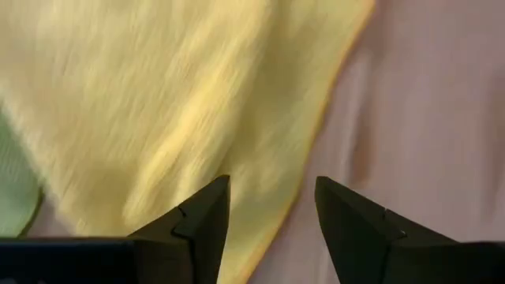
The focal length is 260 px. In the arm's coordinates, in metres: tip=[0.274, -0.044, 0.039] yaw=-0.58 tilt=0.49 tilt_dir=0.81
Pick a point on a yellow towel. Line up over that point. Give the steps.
Yellow towel: at (163, 95)
Where the gripper would land: (263, 185)
Error right in the picture ≈ -0.063 m
Error up in the picture ≈ 0.057 m
Picture right, in the arm's axes = (cos(yaw), sin(yaw)) = (cos(-0.58), sin(-0.58)) = (0.836, -0.548)
Picture up, in the arm's axes = (-sin(yaw), cos(yaw)) = (0.548, 0.836)
Move = error right * picture right + error up * picture up = -0.063 * (0.836, -0.548) + 0.057 * (0.548, 0.836) = (-0.021, 0.082) m
Goal = tip + move = (0.274, -0.044) + (-0.021, 0.082) = (0.253, 0.038) m
Length of the move = sqrt((-0.021)^2 + 0.082^2) = 0.085 m
Lined up before moving (within 0.02 m)? 0.085 >= 0.02, so no
